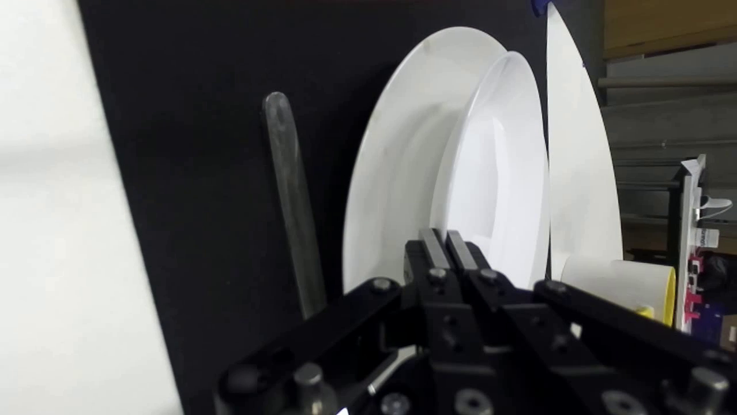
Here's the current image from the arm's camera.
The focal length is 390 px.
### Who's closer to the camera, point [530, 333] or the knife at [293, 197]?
Point [530, 333].

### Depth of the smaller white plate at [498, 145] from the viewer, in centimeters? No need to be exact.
Around 27 cm.

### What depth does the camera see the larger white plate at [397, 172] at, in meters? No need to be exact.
Around 0.20 m.

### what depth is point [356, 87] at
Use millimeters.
Around 197 mm.

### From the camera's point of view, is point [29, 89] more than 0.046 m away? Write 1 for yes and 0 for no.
1

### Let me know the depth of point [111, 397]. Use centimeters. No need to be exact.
Around 13 cm.

